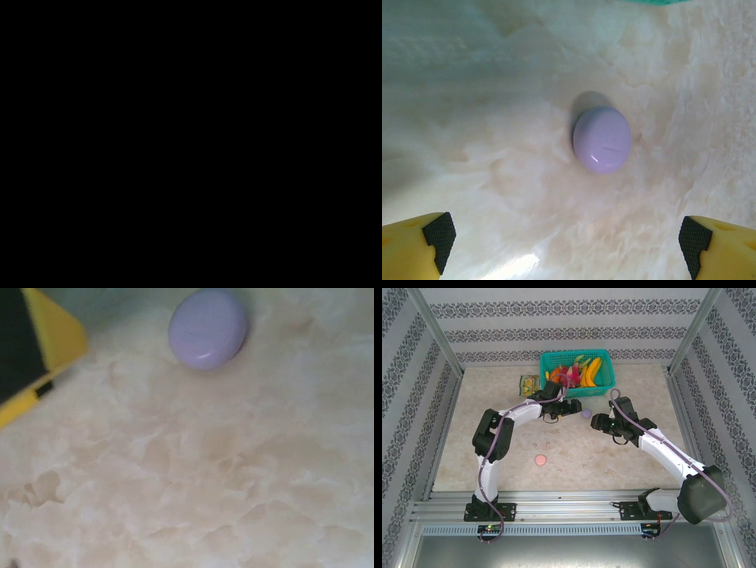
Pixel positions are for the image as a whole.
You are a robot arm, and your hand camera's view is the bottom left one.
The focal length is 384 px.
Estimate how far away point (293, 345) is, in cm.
22.1
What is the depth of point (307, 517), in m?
0.210
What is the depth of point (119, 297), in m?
0.287
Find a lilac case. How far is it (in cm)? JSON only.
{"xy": [208, 327], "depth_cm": 22.6}
